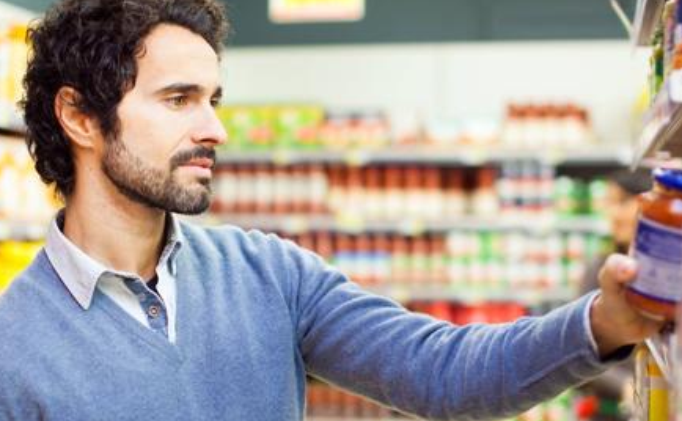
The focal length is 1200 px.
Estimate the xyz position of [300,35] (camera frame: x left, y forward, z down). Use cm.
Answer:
(26, 785, -114)

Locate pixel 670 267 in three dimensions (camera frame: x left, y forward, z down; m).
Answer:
(-0.37, 1.34, 0.06)

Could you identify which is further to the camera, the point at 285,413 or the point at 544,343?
the point at 285,413

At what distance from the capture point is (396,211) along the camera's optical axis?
21.5 ft

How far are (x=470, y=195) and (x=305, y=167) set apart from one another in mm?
933

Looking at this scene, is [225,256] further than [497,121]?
No

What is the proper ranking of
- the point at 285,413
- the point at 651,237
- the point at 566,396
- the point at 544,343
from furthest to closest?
the point at 566,396, the point at 285,413, the point at 544,343, the point at 651,237

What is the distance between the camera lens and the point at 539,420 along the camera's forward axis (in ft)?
20.8

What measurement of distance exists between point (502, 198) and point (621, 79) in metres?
1.10

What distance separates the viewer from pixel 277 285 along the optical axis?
6.94 feet

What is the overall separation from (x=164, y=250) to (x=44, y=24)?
1.58 feet

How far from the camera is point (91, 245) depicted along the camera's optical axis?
2.04 metres

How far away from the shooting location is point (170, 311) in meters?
2.01

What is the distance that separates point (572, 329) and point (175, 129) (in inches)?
29.8

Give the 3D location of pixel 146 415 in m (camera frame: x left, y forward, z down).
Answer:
(0.30, 1.86, 0.32)

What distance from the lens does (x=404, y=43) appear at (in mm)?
7751

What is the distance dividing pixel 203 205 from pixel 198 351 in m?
0.25

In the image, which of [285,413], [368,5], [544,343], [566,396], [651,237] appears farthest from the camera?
[368,5]

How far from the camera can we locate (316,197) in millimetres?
6606

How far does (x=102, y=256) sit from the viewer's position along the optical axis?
80.1 inches

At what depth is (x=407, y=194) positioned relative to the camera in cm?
654

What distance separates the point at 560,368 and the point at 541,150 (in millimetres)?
4721

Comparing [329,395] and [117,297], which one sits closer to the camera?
[117,297]
